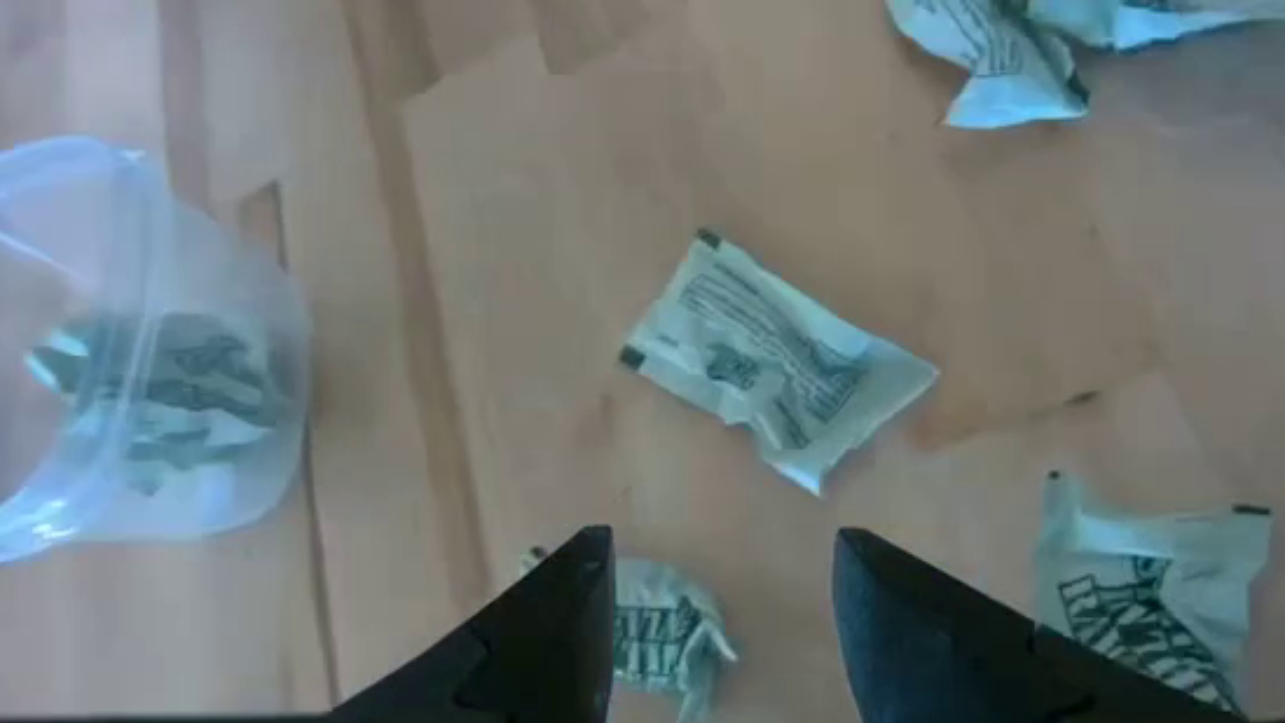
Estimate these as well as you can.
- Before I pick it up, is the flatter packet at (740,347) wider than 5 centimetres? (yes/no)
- no
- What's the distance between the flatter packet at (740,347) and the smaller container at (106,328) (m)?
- My estimate is 0.121 metres.
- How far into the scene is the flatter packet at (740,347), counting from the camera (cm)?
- Roughly 14.8 centimetres from the viewpoint.
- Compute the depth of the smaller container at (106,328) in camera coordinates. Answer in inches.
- It's about 5.6 inches away.
